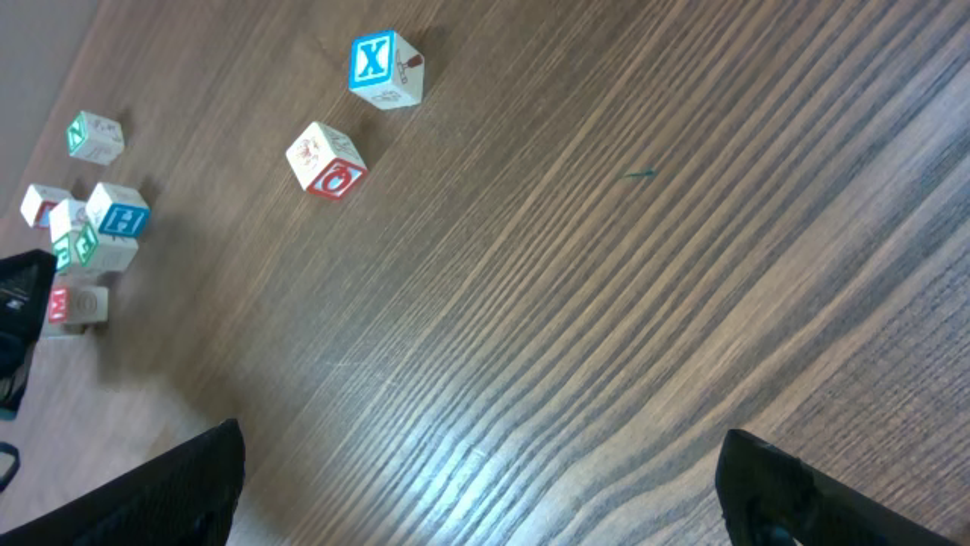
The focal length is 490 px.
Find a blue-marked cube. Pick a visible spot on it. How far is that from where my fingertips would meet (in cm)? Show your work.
Where the fingertips would meet: pixel (479, 452), depth ~ 9.5 cm
Blue-marked cube: pixel (385, 59), depth ~ 26.1 cm
Forward = object depth - fingertip depth = 26.1 - 9.5 = 16.6 cm
Right of the fingertips ~ -5.0 cm
Down from the fingertips ~ -14.8 cm
Straight-line distance = sqrt(forward**2 + right**2 + down**2) = sqrt(16.6**2 + (-5.0)**2 + (-14.8)**2) = 22.8 cm
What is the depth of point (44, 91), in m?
0.498
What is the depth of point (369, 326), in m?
0.288
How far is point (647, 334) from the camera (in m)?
0.217
